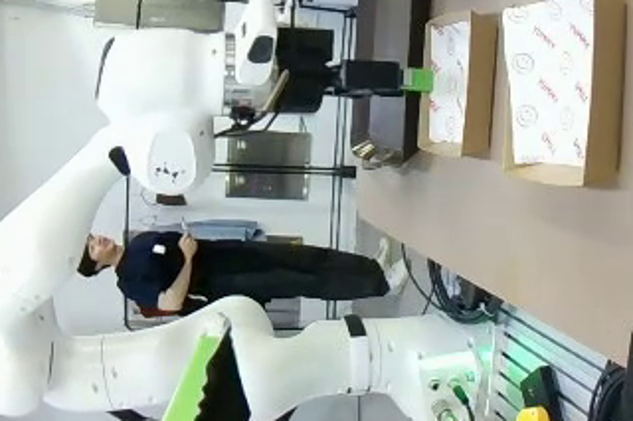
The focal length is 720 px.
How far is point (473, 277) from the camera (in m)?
0.706
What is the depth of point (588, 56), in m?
0.484
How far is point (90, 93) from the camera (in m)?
3.843
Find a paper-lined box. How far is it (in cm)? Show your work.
Position in the image: (461, 40)
Edge pixels: (453, 156), (463, 14)
Size in the image = sqrt((463 - 453)^2 + (156 - 14)^2) = 142 px
Real size: about 14.6 cm
Distance from the camera = focal length * real size / size in the image = 720 * 14.6 / 142 = 74.0 cm
